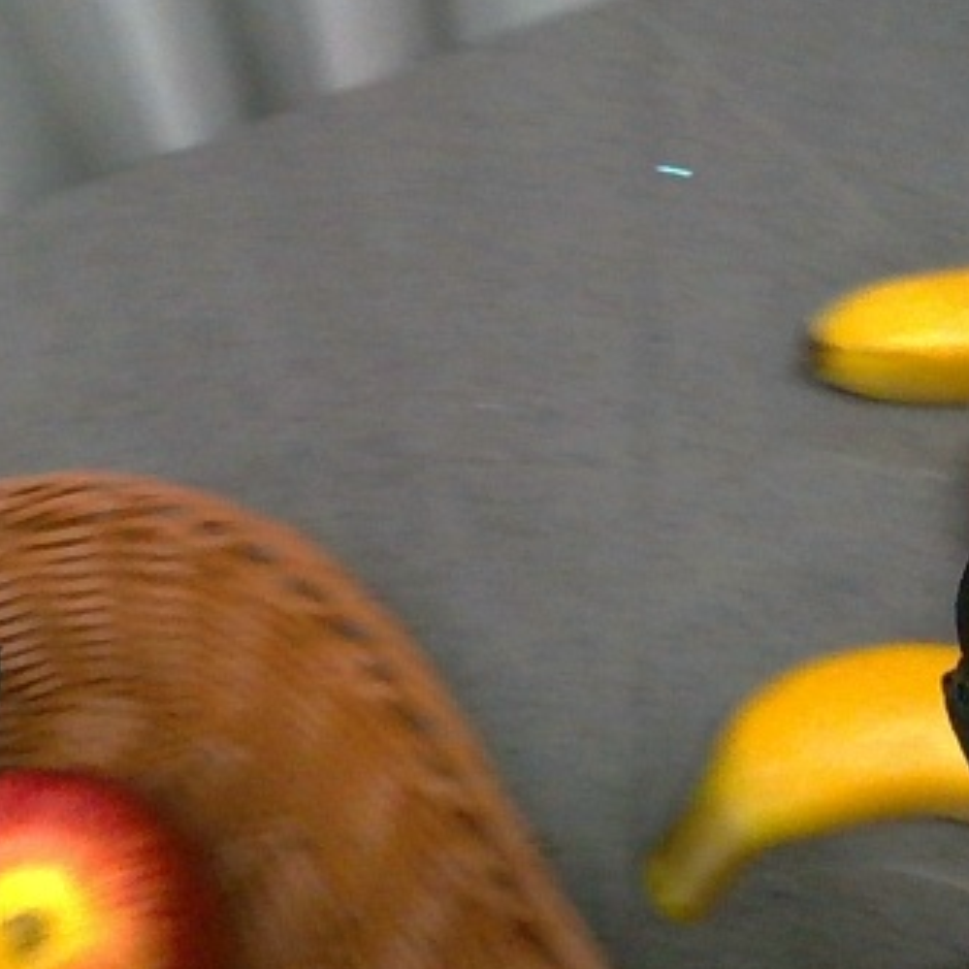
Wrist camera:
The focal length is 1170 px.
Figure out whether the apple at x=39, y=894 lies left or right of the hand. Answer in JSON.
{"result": "left"}
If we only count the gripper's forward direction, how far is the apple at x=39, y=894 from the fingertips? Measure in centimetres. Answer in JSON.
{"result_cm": 6.3}
